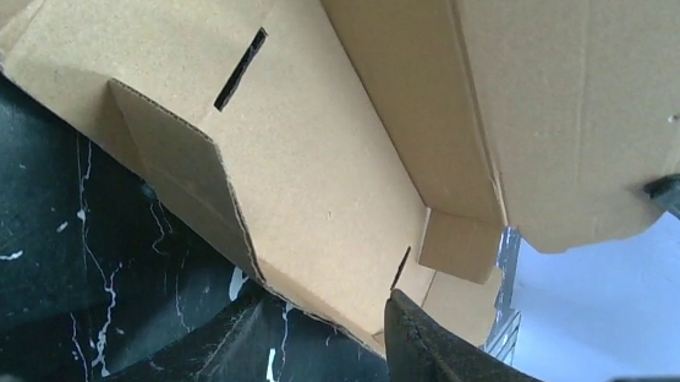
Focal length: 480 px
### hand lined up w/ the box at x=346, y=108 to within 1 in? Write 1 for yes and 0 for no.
1

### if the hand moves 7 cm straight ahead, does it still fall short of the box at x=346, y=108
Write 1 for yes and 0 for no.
1

